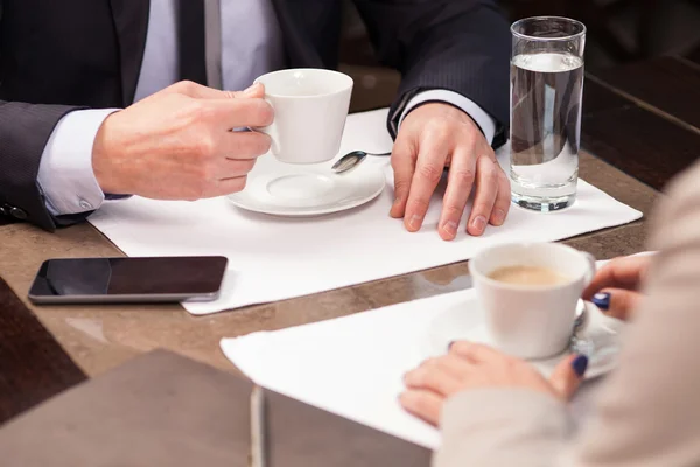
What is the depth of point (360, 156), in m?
1.701
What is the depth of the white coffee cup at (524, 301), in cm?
138.0
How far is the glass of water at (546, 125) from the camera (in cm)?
162.3
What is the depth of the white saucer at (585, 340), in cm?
141.0
